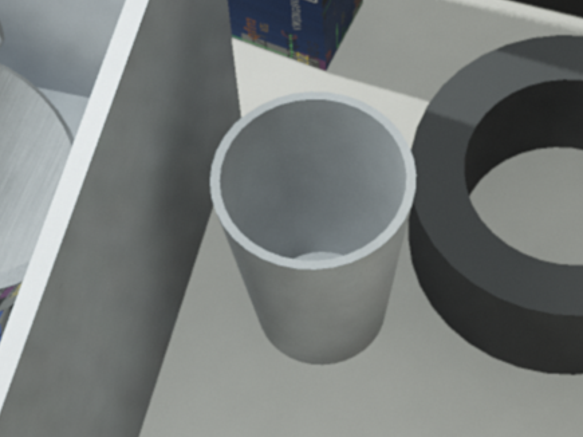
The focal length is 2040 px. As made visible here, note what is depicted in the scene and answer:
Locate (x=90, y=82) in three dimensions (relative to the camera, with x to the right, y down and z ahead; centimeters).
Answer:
(-7.8, -5.3, 78.9)

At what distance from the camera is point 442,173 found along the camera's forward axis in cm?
72.5

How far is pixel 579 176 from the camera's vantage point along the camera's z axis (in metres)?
0.777

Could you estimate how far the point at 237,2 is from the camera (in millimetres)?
789

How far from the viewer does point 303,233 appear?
29.54 inches

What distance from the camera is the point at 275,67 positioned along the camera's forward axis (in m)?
0.807

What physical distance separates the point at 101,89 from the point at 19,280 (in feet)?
0.241

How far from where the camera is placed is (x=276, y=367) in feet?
2.440

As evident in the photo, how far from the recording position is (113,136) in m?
0.611

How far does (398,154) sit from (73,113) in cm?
17.0

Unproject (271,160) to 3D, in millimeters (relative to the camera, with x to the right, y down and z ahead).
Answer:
(-7, -20, 708)

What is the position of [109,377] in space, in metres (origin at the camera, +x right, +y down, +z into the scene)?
(-0.060, 0.052, 0.669)

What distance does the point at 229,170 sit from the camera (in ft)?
2.253

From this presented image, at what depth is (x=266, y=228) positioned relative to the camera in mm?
733

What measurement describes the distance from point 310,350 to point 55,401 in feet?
0.470
